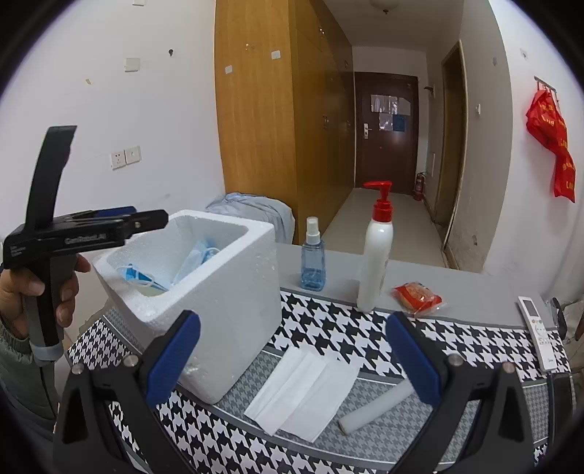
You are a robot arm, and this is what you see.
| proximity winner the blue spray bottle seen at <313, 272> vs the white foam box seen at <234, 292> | the white foam box |
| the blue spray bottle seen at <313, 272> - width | 3.8 cm |
